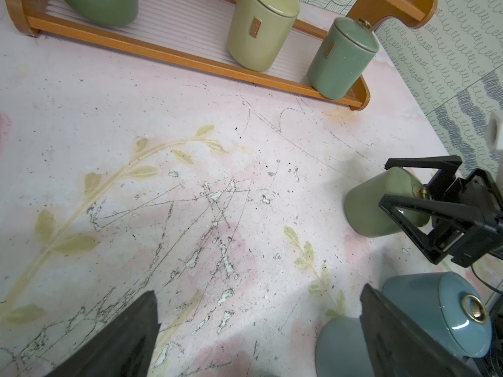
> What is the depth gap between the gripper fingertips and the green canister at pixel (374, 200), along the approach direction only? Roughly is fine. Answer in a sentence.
The forward offset of the green canister at pixel (374, 200) from the gripper's fingertips along the gripper's axis is 7 in.
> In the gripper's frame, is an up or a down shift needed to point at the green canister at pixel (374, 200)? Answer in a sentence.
In the end effector's frame, the vertical direction toward the green canister at pixel (374, 200) is down.
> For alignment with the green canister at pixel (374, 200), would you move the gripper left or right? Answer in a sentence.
Measured against the claw, the green canister at pixel (374, 200) lies right.
